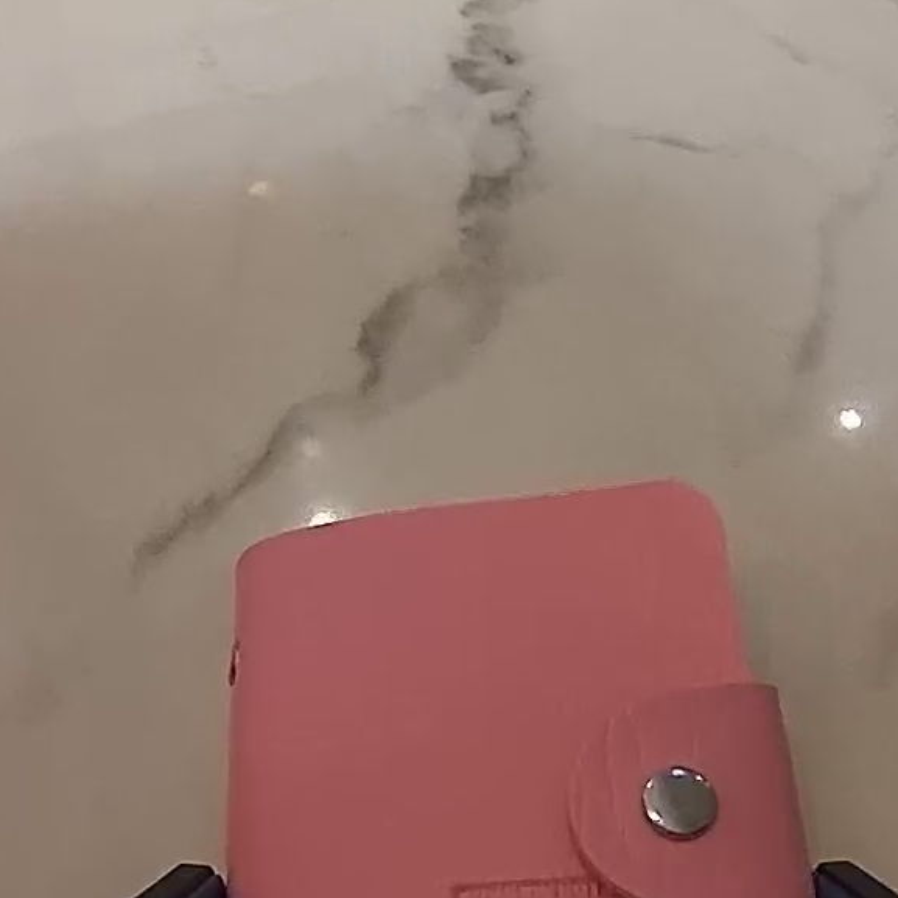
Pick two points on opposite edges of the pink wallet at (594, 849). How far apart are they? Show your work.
Actual size ≈ 7.0 cm
Edge pixels: (228, 879), (802, 832)
Apparent size = √((802 − 228)² + (879 − 832)²) = 576 px
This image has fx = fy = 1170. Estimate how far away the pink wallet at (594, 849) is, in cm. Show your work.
Depth = focal length × actual size / apparent size = 1170 × 7.0 / 576 = 14.2 cm
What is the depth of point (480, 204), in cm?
24.0
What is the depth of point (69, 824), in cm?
16.6
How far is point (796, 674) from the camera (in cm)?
18.3
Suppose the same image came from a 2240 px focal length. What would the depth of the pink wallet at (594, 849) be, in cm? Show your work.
Depth = focal length × actual size / apparent size = 2240 × 7.0 / 576 = 27.2 cm
